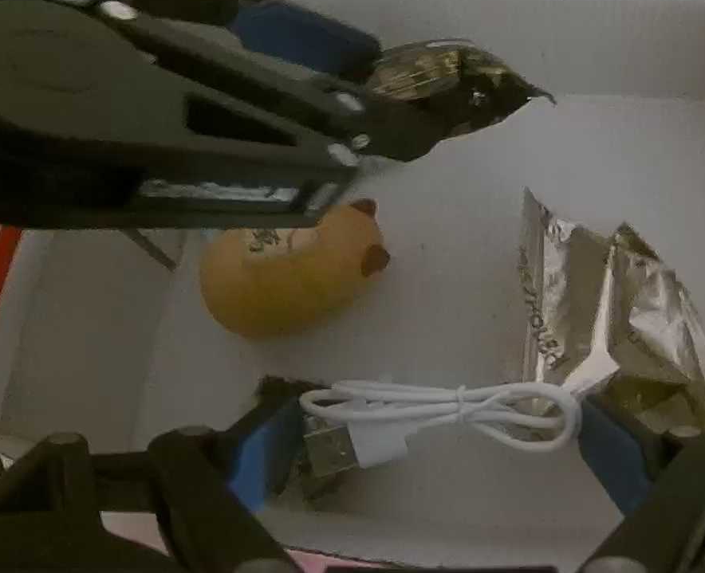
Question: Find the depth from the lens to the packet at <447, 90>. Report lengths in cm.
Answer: 17.5 cm.

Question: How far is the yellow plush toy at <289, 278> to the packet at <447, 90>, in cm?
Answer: 9.0 cm.

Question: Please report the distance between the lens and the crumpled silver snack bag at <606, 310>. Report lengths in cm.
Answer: 17.9 cm.

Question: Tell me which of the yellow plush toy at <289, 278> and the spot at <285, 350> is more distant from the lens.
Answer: The spot at <285, 350>.

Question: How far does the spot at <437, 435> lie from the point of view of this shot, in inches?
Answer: 8.7 in.

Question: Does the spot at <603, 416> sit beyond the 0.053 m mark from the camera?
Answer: Yes.

